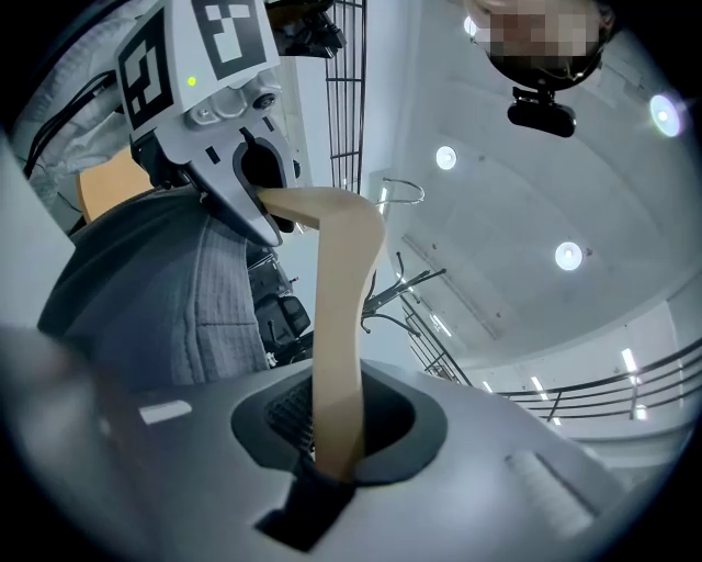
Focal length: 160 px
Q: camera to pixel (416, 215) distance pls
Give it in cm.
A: 501.2 cm
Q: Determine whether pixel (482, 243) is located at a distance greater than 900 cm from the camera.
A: no
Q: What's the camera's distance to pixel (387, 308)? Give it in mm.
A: 2906 mm
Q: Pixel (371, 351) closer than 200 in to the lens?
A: yes
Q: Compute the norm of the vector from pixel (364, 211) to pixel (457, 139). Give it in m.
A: 4.708 m
